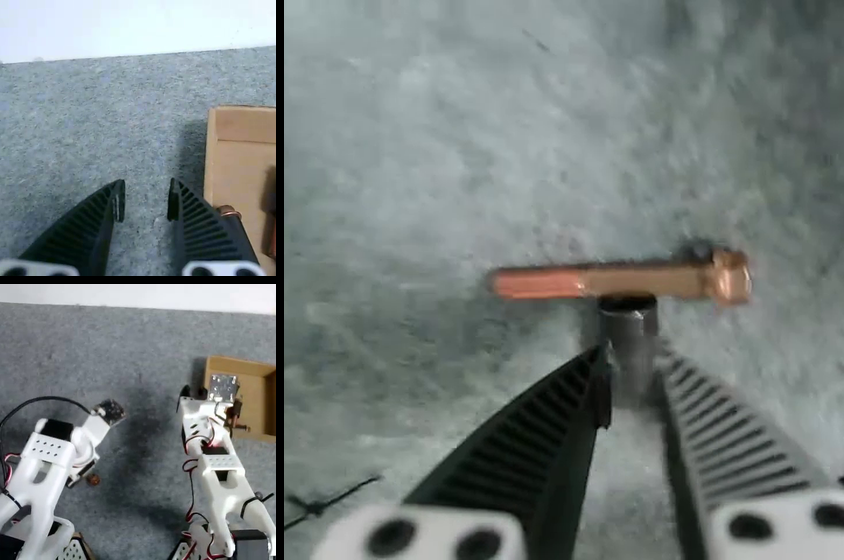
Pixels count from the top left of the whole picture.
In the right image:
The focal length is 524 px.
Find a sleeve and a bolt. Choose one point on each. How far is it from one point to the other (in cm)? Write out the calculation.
Sleeve: pixel (628, 333), depth: about 13.6 cm
Bolt: pixel (621, 281), depth: about 15.3 cm
Difference in the image plane: about 1.3 cm
Depth difference = 15.3 - 13.6 = 1.7 cm
Straight-line distance = sqrt(difference in the image plane^2 + depth difference^2) = sqrt(1.3^2 + 1.7^2) = 2.1 cm
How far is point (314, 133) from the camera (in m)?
0.149
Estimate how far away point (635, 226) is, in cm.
15.5
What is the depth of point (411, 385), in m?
0.179
